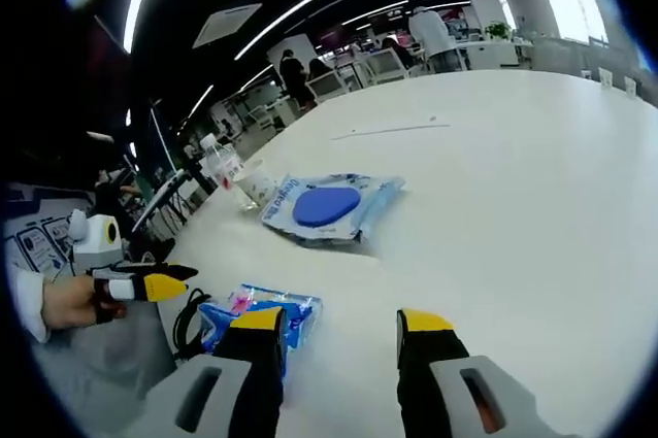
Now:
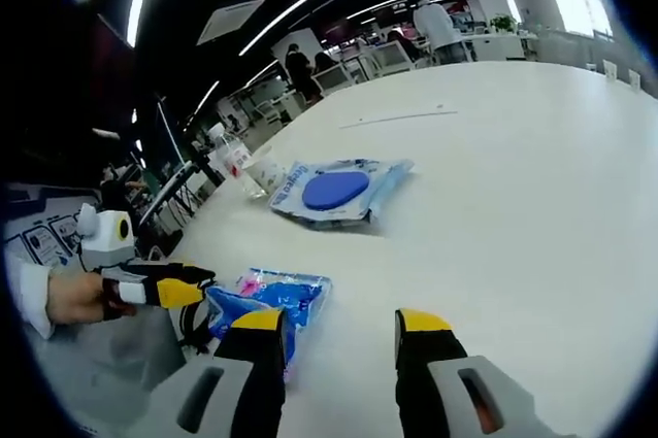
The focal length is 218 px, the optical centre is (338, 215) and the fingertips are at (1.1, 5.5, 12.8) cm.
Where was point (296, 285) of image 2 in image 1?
[287, 304]
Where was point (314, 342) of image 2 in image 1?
[305, 361]
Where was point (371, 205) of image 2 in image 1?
[362, 225]
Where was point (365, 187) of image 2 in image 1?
[356, 204]
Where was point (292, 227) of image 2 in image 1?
[283, 243]
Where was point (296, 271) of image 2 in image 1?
[287, 290]
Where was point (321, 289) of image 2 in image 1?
[311, 309]
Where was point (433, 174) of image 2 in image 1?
[425, 192]
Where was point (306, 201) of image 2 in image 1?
[297, 217]
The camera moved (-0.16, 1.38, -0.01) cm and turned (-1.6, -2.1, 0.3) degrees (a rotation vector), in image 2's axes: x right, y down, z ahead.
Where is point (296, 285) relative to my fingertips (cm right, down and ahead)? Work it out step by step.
Match in image 1: (287, 304)
Lens distortion: too large to triangulate
Estimated depth ≈ 20.0 cm
Right of the camera ≈ -4.0 cm
Down from the camera ≈ 6.8 cm
From the fingertips = (right, down, depth) − fingertips = (-4.0, 6.8, 20.0) − (1.1, 5.5, 12.8) = (-5.1, 1.3, 7.2) cm
Between the fingers? no
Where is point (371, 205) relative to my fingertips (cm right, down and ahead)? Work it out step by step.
Match in image 1: (362, 225)
Lens distortion: small
Corrected for the turn = (362, 225) rotated by (1.6, 2.1, -0.3) degrees = (370, 219)
Parallax in y = 219 − 205 = 14 px
Pixels from centre = 219 − 215 = 4 px
Depth = (focal length × move down − pixels from centre × move ahead) ÷ parallax = (218 × 1.38 − 4 × (-0.01)) ÷ 14 = (300.84 − (-0.04)) ÷ 14 = 300.88 ÷ 14 = 21.5 cm
Right of the camera = (x − centre x) × depth ÷ focal length = (371 − 338) × 21.5 ÷ 218 = 3.3 cm
Down from the camera = (y − centre y) × depth ÷ focal length = (205 − 215) × 21.5 ÷ 218 = -1.0 cm
From the fingertips = (right, down, depth) − fingertips = (3.3, -1.0, 21.5) − (1.1, 5.5, 12.8) = (2.2, -6.5, 8.7) cm
Between the fingers? no
